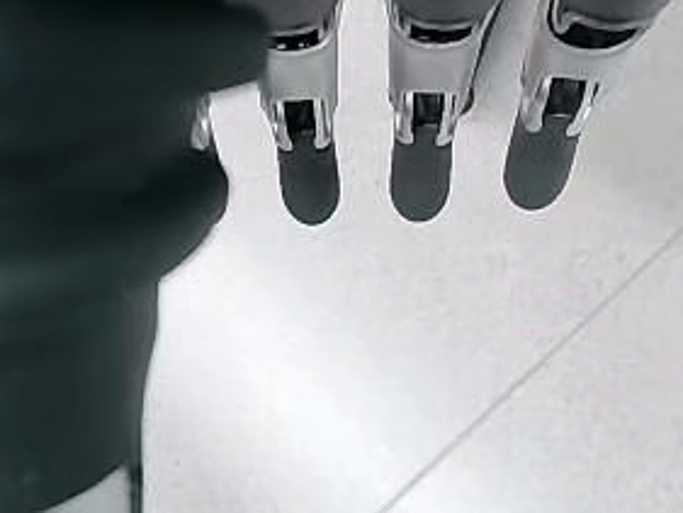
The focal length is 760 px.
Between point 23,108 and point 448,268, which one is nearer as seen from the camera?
point 23,108

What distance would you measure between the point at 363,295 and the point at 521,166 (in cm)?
53.3

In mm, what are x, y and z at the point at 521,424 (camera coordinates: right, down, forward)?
(149, 139, 626)

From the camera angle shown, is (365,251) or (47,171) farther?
(365,251)

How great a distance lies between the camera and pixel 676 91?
701 mm

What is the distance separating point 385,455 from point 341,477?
0.043 m

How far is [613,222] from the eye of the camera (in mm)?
672

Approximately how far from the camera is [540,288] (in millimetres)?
667

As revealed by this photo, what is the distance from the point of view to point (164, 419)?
0.720m

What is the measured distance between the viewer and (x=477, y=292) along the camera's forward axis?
0.681m

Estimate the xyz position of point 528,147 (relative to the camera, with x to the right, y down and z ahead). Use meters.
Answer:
(0.040, -0.023, 0.175)

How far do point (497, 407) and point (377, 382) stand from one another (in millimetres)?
106

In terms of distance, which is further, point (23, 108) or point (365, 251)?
point (365, 251)

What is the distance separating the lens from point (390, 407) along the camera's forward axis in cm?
66.1

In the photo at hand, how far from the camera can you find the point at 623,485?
1.929ft

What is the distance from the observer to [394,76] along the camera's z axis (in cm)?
17.6

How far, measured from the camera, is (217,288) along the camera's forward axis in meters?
0.757

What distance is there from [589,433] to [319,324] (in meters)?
0.255

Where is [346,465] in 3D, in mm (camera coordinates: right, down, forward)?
(5, 182, 651)

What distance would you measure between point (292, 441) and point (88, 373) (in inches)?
24.83

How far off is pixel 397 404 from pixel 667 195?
0.282m
